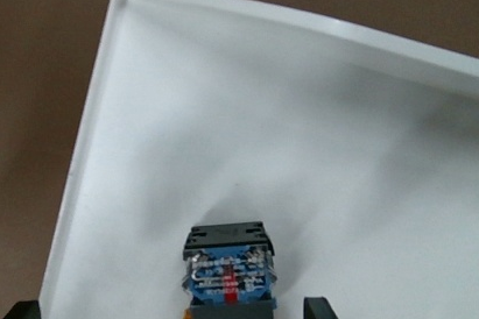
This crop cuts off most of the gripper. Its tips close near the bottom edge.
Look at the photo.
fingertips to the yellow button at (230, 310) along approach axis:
3.3 centimeters.
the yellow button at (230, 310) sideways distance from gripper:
2.3 centimeters right.
